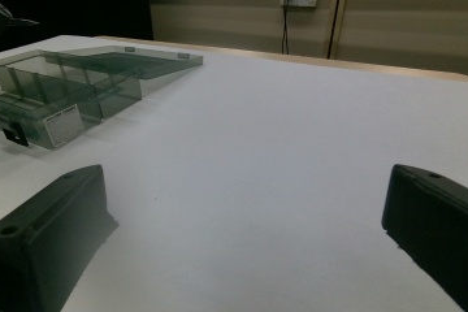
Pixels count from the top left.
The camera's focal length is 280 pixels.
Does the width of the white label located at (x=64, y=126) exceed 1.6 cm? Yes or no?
Yes.
